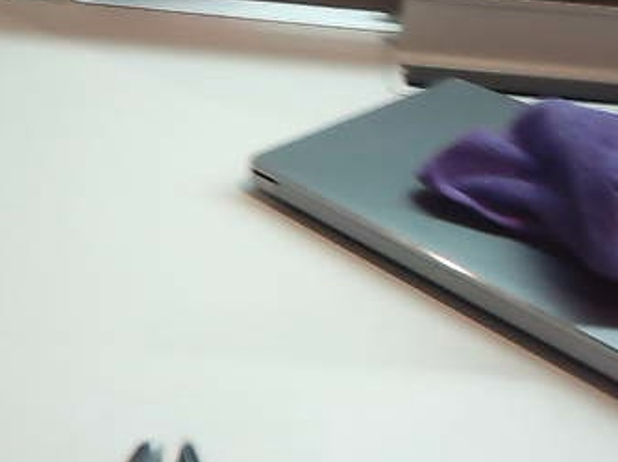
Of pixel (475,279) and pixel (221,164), pixel (475,279) is higher.
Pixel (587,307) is 2 centimetres above the table.
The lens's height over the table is 25 centimetres.
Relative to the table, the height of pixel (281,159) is 2 centimetres.
